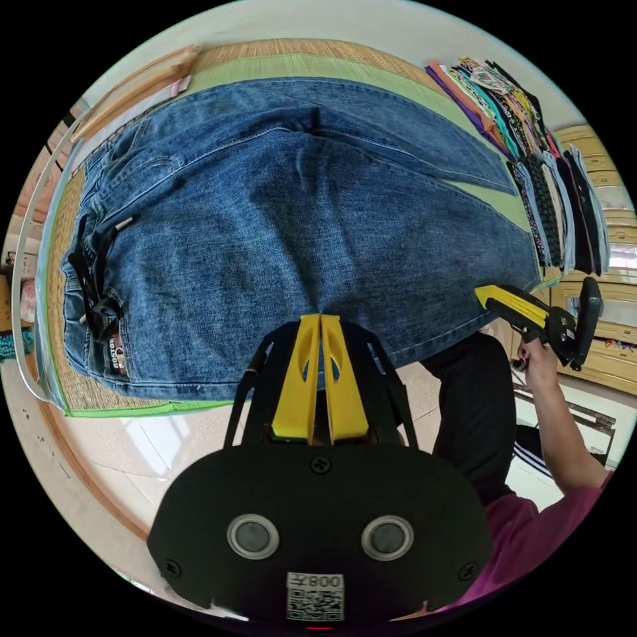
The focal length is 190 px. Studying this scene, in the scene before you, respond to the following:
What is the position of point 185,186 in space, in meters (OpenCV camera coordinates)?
(-0.156, -0.156, 0.141)

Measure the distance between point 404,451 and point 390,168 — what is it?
31.6 centimetres

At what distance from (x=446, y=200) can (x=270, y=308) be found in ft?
1.146

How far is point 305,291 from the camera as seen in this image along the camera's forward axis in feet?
0.606

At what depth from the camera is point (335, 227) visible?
0.188 meters

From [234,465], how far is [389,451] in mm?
50

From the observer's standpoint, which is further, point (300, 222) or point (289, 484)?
point (300, 222)

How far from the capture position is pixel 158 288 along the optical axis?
145 mm

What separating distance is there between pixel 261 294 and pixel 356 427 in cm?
14.7

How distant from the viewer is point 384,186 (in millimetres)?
206

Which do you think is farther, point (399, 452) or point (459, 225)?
point (459, 225)

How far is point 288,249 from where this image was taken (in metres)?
0.175

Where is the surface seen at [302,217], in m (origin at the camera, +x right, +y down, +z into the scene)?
(-0.022, -0.113, 0.179)

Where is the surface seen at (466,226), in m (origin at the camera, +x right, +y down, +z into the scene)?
(0.275, -0.186, 0.262)

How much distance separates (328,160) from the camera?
0.173 meters

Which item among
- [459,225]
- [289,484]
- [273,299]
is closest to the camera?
[289,484]

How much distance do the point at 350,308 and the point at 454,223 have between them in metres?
0.262

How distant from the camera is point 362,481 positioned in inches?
1.67

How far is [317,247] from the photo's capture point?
187mm

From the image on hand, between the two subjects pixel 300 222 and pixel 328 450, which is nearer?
pixel 328 450

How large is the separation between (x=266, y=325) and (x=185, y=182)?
196mm

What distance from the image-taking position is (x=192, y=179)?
141mm

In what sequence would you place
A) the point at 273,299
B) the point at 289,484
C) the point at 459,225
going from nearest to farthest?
the point at 289,484 < the point at 273,299 < the point at 459,225
